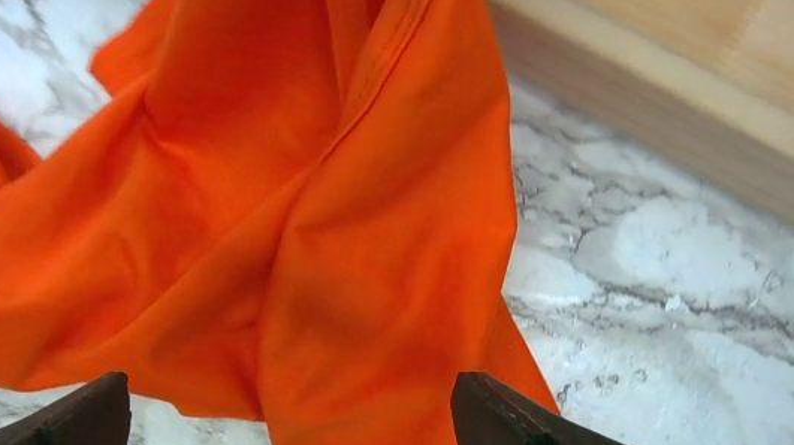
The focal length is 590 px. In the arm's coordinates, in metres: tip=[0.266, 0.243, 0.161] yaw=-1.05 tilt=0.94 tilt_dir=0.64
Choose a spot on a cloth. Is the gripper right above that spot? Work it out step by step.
Cloth: pixel (271, 236)
Where the gripper would land: (333, 365)
Offset right in the picture ~ -0.022 m
Offset up in the picture ~ 0.052 m
Picture right, in the arm's axes = (cos(yaw), sin(yaw)) = (cos(-1.05), sin(-1.05)) = (0.498, -0.867)
Picture up, in the arm's axes = (-sin(yaw), cos(yaw)) = (0.867, 0.498)
Move = offset right * picture right + offset up * picture up = -0.022 * (0.498, -0.867) + 0.052 * (0.867, 0.498) = (0.034, 0.045) m
New position = tip + move = (0.266, 0.243) + (0.034, 0.045) = (0.300, 0.288) m
Distance to move = sqrt(0.034**2 + 0.045**2) = 0.056 m
Lined up (within 0.02 m)? 0.056 >= 0.02, so no
